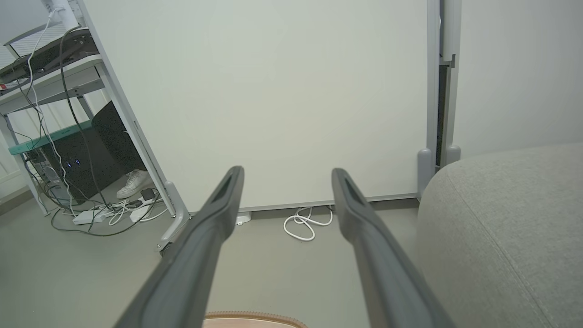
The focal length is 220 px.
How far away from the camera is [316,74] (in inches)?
25.40

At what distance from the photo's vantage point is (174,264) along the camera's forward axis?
6.0 cm

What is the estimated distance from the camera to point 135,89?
0.763 m

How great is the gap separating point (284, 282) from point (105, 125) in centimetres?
148.1

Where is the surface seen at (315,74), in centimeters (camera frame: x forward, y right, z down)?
(64.5, 7.7, -25.9)

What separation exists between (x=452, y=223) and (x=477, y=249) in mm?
64

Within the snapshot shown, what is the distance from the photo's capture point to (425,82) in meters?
0.608

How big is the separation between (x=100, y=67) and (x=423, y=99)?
1233 millimetres

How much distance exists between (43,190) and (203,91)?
167.6cm

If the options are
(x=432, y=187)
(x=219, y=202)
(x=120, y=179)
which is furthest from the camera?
(x=120, y=179)

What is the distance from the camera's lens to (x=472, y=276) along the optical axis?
26.7 centimetres

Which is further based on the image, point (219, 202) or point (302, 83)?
point (302, 83)

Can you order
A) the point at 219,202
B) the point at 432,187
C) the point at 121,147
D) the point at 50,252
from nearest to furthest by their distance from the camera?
the point at 219,202 → the point at 432,187 → the point at 50,252 → the point at 121,147

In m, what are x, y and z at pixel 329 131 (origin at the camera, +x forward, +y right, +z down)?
(0.719, 0.130, -0.102)

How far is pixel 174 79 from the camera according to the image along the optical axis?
0.723m

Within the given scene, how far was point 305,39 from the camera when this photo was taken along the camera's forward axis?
608 millimetres

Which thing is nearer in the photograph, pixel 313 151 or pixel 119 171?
pixel 313 151

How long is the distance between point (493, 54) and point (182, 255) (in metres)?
0.800

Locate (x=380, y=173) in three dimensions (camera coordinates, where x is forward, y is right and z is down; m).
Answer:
(0.758, 0.311, 0.035)

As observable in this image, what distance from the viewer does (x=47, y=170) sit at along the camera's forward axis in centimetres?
140.3

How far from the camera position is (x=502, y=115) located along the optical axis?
609 mm

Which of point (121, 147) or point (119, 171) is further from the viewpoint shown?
point (119, 171)

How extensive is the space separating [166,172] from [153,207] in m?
0.512
